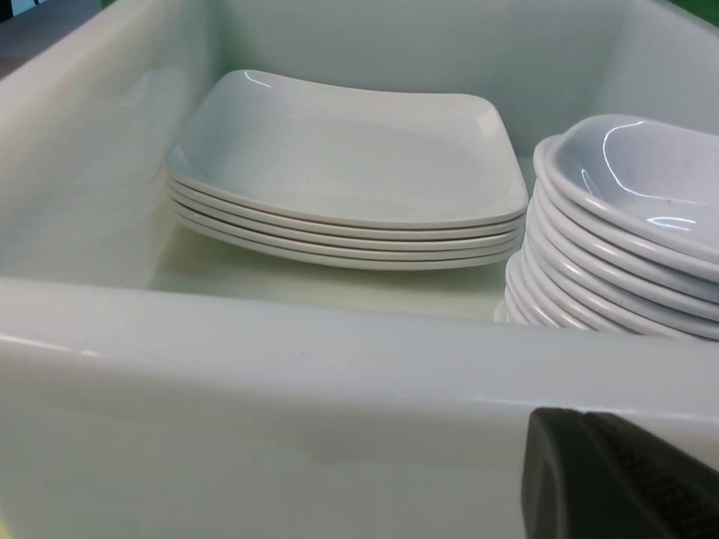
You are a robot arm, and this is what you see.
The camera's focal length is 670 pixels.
How far does the camera sit from the surface at (403, 104)?
Answer: 583 millimetres
How far does the camera sit from the surface at (520, 265)?
Answer: 281 millimetres
How far does the camera sit from the surface at (565, 299)?
Answer: 253 millimetres
How far does the camera sit from the surface at (174, 304)?
Answer: 151 millimetres
How far does the camera sit from the surface at (436, 299)?
Answer: 419 millimetres
How far does the camera sit from the surface at (575, 49)?
Answer: 577 millimetres
Range to the surface at (38, 166)?
Answer: 263 millimetres
